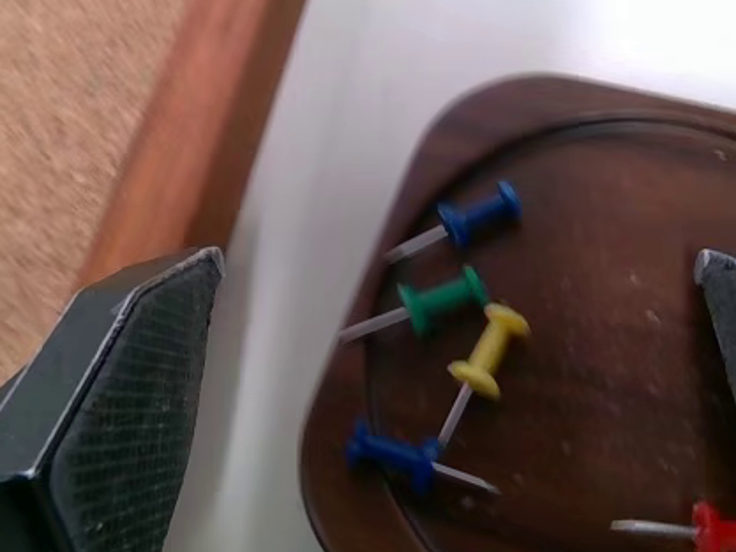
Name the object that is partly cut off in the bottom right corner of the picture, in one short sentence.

It is a red pushpin.

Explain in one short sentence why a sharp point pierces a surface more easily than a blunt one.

A sharp point concentrates the force on a smaller area, which makes the pressure higher.

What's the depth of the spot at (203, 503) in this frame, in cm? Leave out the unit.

11.5

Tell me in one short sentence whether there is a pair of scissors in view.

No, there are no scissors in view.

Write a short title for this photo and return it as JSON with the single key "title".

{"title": "Colorful Pushpins on a Dark Brown Surface"}

